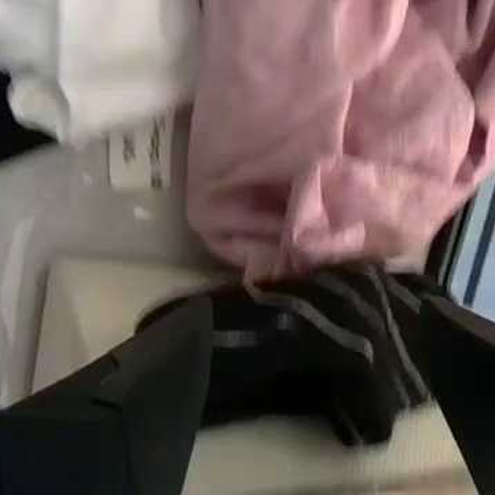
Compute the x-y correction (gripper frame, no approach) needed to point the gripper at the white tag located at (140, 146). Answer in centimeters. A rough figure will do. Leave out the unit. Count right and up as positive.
[-9, 2]
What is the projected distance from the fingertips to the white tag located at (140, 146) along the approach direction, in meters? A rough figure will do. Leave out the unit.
0.16
